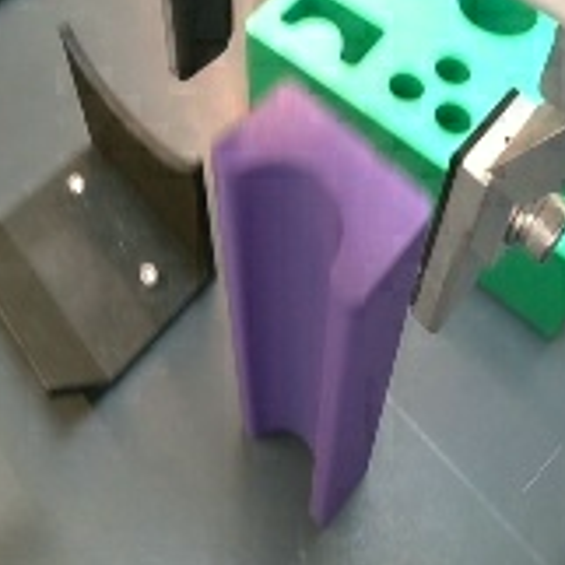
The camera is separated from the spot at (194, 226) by 29.6 cm.
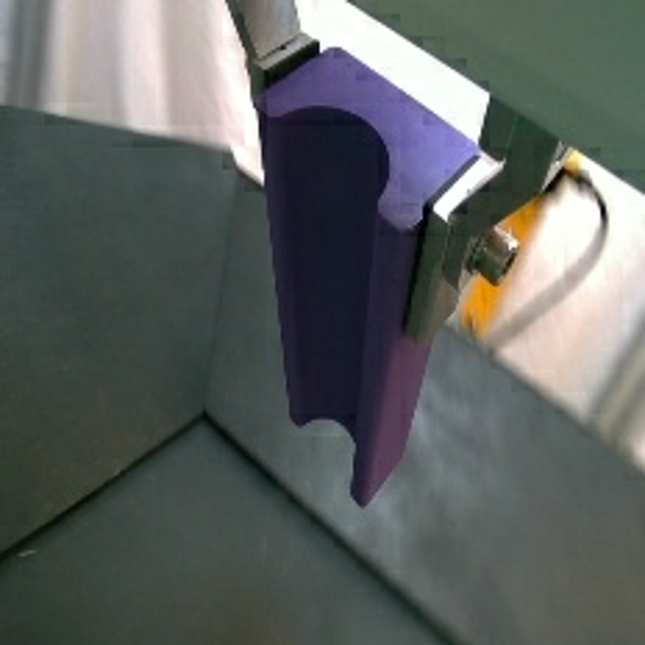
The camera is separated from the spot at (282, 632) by 30.5 cm.
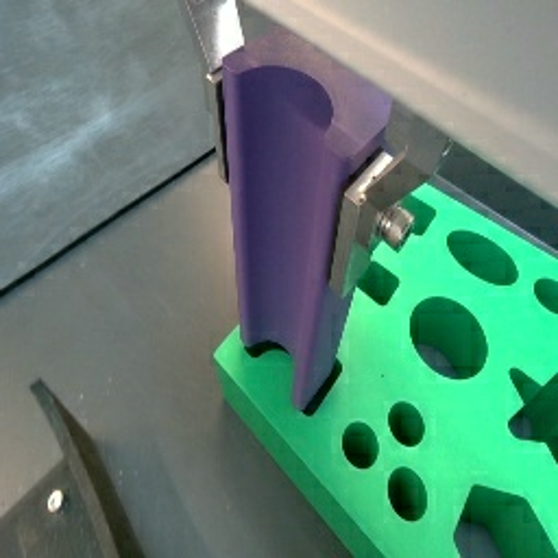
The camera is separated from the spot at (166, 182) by 41.4 cm.
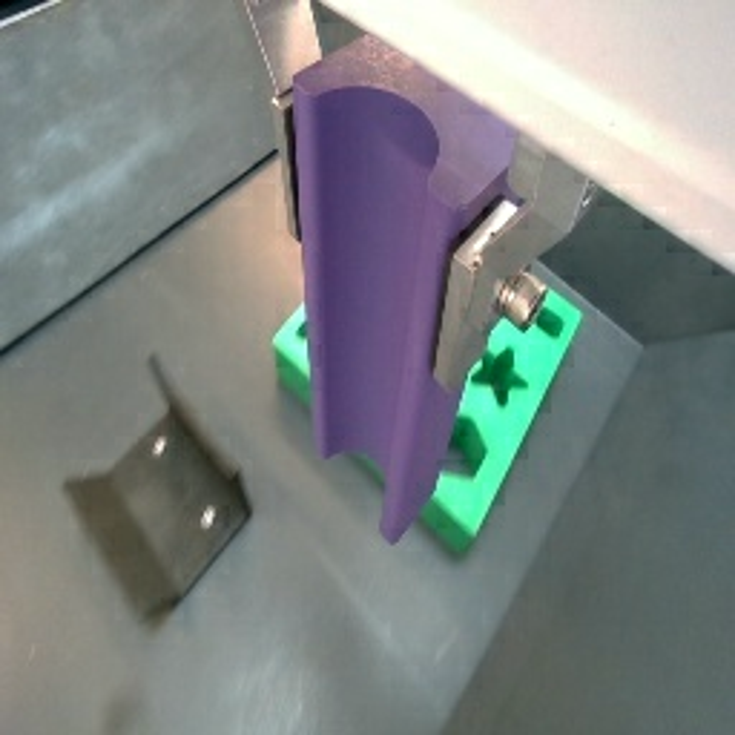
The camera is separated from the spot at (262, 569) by 39.4 cm.
